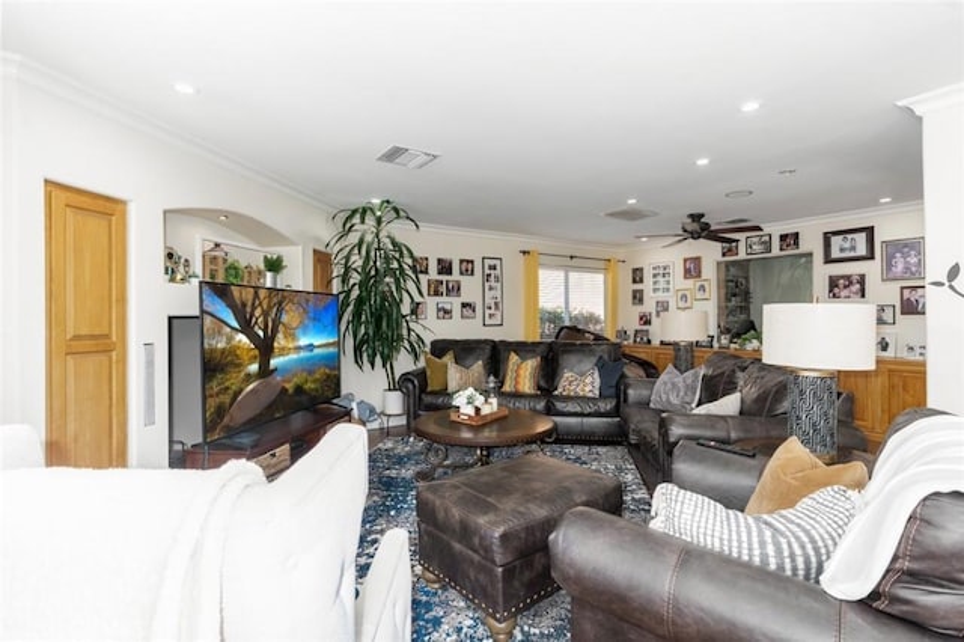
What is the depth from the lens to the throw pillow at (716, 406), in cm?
294.9
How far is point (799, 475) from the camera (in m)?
1.44
